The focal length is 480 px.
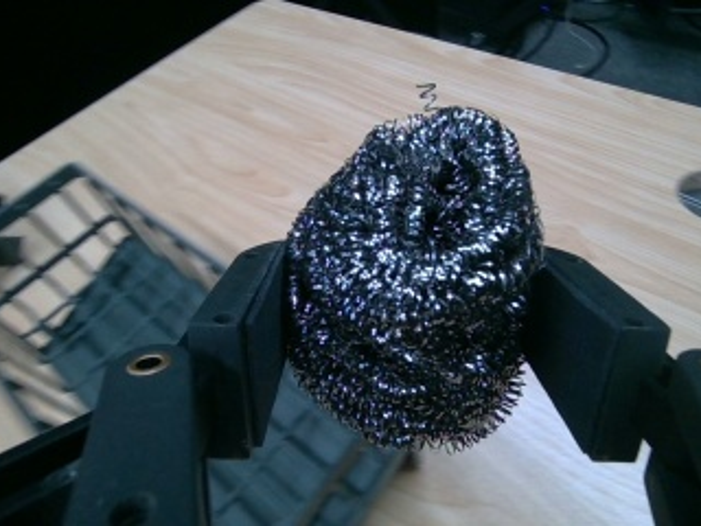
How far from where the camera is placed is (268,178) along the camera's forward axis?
38.8cm

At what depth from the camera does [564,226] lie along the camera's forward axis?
303 mm

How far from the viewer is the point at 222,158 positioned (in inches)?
16.35

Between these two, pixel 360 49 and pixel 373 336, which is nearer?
pixel 373 336

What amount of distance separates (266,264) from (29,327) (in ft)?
1.07

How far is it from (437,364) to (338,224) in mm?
31

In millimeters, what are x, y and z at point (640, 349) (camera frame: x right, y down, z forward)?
(43, 13, 69)

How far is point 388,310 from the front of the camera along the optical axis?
81mm

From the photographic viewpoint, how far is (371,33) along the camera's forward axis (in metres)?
0.50

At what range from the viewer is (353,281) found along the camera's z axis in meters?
0.09

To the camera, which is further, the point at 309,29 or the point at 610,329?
the point at 309,29

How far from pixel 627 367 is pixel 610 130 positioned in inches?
13.32

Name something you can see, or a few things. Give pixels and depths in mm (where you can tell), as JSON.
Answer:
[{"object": "steel wool scourer", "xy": [415, 272], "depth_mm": 82}, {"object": "basket", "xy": [36, 286]}]

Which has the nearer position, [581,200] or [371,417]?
[371,417]

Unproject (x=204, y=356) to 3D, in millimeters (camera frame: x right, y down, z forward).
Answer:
(-22, 14, 73)

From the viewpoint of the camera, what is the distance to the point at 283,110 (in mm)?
443

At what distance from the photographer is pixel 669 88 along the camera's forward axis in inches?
50.91

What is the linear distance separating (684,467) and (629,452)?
0.01 metres
